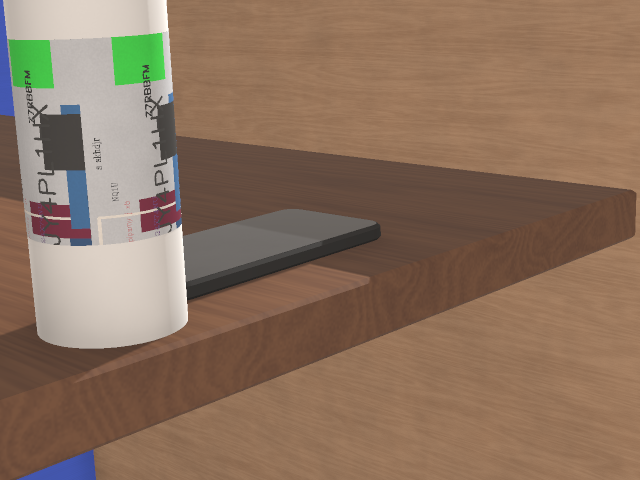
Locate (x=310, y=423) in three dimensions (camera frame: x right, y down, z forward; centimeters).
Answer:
(-1.1, 21.4, 129.2)

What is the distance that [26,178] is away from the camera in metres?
0.41

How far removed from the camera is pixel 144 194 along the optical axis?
1.351 ft

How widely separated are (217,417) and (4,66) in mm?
536

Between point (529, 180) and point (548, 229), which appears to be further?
point (529, 180)

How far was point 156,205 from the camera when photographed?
0.42 m

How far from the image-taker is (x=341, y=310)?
0.49m

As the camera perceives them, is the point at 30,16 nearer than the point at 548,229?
Yes

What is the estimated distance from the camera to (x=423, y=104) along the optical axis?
1082 millimetres

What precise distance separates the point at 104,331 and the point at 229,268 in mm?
88

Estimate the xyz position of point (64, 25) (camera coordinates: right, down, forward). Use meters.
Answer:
(-0.090, -0.075, 0.390)

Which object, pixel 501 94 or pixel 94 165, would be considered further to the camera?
pixel 501 94

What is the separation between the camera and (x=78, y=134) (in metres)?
0.40

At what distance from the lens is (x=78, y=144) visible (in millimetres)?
399

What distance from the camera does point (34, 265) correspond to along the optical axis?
424 mm

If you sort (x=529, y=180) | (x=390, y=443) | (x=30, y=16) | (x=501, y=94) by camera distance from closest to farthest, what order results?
(x=30, y=16) → (x=529, y=180) → (x=501, y=94) → (x=390, y=443)

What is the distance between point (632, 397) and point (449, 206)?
1.412 feet

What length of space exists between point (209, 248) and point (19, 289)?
3.52 inches

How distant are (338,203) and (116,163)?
10.58 inches

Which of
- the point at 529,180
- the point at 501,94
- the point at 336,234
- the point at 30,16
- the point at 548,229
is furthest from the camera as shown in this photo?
the point at 501,94

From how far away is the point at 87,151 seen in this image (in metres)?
0.40

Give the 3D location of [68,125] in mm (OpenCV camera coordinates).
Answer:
(-90, -41, 398)

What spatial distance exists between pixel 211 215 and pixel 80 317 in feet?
0.75
